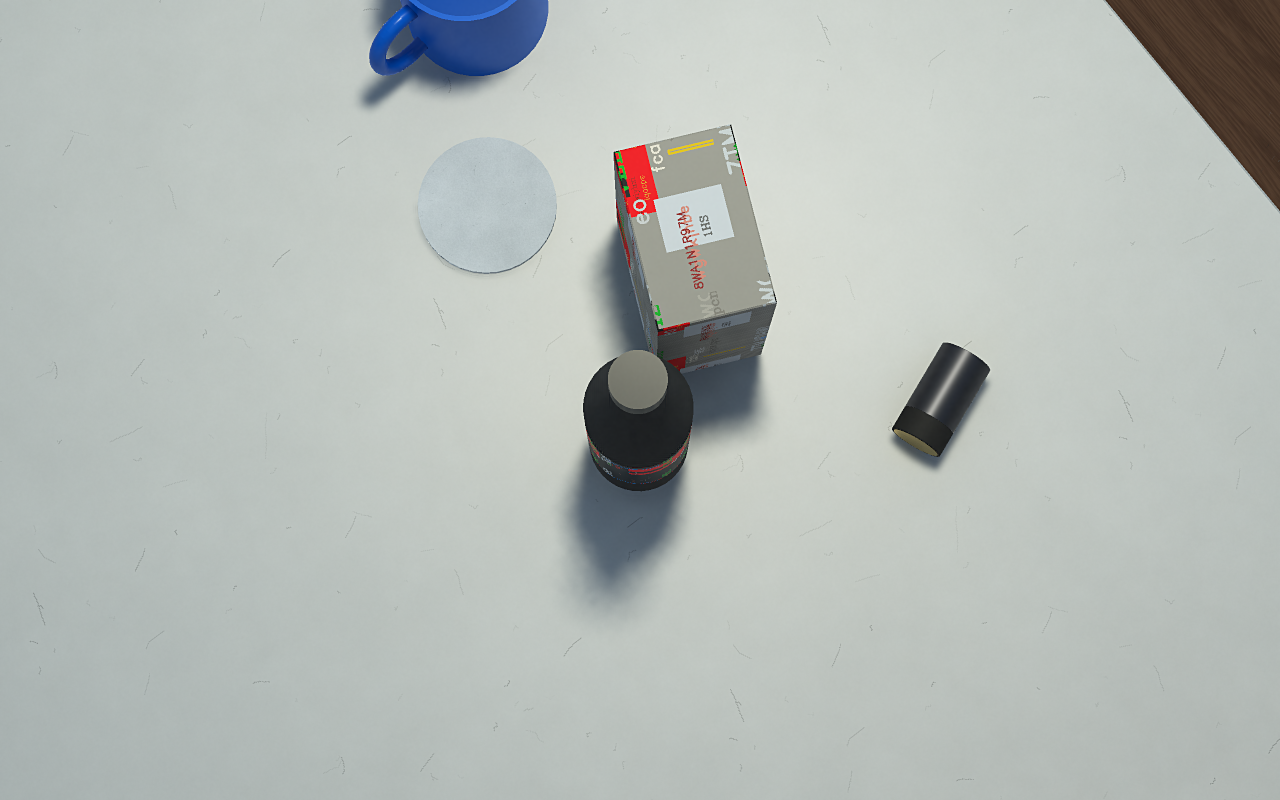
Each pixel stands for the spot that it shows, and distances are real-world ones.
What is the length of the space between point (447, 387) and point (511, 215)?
0.113 m

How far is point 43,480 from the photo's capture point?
4.194 ft

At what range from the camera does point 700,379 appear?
1.287 m

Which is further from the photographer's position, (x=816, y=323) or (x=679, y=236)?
(x=816, y=323)

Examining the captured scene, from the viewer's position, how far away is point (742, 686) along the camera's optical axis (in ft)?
4.129

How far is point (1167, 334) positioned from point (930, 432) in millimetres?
167

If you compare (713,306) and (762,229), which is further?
(762,229)

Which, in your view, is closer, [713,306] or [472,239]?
[713,306]

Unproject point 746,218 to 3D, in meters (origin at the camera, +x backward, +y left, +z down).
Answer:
(-1.139, -0.057, -0.098)

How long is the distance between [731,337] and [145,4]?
1.431 ft

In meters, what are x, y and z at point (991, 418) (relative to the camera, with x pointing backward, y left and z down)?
(-1.283, -0.213, 0.011)

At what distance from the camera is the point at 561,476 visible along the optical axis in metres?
1.278

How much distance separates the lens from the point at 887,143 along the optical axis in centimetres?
131.0

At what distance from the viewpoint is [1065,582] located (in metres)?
1.268

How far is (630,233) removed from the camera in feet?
3.843

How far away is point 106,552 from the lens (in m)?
1.272

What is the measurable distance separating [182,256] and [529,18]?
0.259 meters
